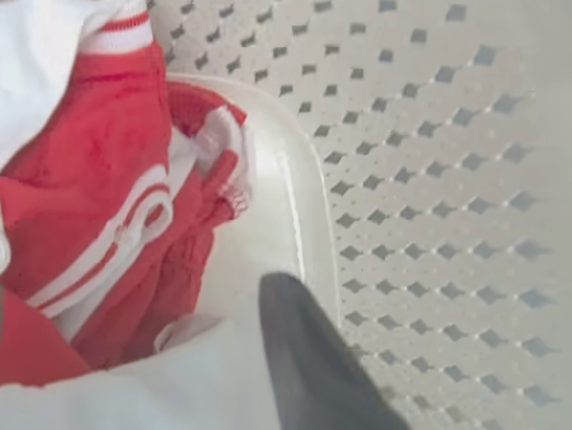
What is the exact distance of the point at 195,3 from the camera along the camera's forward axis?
194 millimetres

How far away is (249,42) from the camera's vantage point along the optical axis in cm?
21.7

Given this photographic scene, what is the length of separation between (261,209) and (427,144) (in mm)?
86

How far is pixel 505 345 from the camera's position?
20.9cm

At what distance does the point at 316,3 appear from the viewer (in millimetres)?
196

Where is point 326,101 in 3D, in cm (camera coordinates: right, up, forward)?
(1.2, 3.9, 23.9)

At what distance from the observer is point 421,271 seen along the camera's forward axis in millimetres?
240

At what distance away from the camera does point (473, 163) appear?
0.693ft

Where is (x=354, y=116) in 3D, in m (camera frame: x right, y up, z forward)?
(0.022, 0.033, 0.238)

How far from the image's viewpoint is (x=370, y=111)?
232 mm

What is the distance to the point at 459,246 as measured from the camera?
0.224m

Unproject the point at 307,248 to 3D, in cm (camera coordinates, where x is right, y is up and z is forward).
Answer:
(0.8, -1.5, 28.8)

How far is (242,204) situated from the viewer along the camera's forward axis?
279 millimetres
